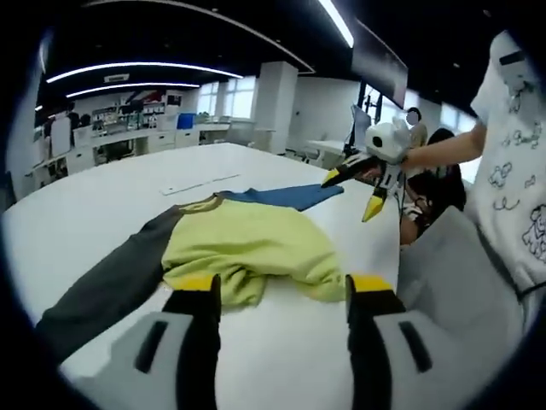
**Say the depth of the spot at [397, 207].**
About 609 millimetres.

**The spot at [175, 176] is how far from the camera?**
About 557 millimetres.

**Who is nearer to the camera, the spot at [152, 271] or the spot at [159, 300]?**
The spot at [159, 300].

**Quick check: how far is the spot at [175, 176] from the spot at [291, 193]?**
About 412 millimetres.

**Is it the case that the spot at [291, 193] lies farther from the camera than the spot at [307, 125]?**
No.

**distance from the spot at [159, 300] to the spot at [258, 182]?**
About 492 millimetres.

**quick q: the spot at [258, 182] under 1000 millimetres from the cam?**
Yes.

